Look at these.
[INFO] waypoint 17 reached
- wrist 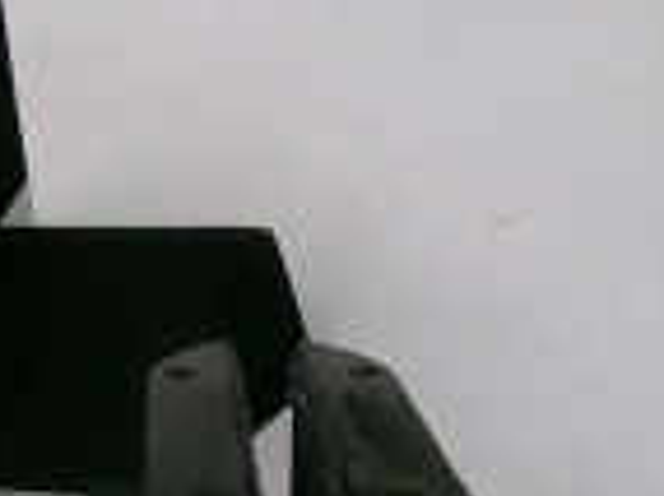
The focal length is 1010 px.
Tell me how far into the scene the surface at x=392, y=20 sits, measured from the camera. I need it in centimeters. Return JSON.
{"answer_cm": 32.2}
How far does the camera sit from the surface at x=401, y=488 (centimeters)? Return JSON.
{"answer_cm": 7.8}
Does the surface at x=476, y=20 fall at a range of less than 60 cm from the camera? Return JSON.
{"answer": true}
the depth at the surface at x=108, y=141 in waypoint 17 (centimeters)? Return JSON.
{"answer_cm": 29.9}
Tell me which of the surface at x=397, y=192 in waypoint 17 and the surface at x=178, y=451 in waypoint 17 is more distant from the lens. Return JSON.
{"answer": "surface at x=397, y=192 in waypoint 17"}
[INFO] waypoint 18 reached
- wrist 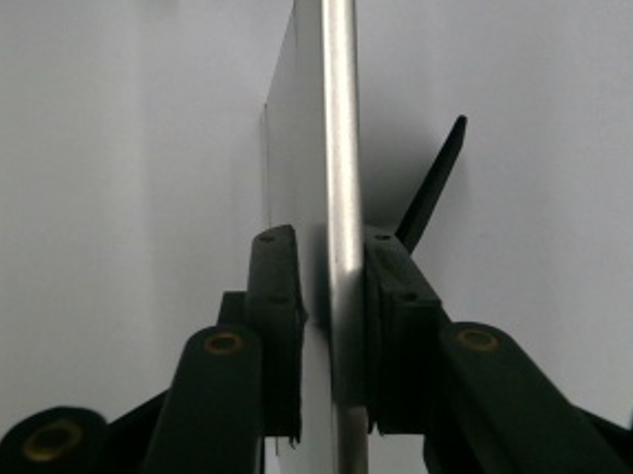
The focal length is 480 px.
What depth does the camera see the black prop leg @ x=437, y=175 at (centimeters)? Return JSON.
{"answer_cm": 22.1}
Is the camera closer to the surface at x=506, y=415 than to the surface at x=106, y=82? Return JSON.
{"answer": true}
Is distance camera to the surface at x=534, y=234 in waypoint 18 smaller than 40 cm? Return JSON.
{"answer": true}
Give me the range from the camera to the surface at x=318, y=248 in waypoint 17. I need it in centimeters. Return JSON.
{"answer_cm": 26.9}
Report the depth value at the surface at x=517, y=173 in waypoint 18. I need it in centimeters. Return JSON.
{"answer_cm": 24.4}
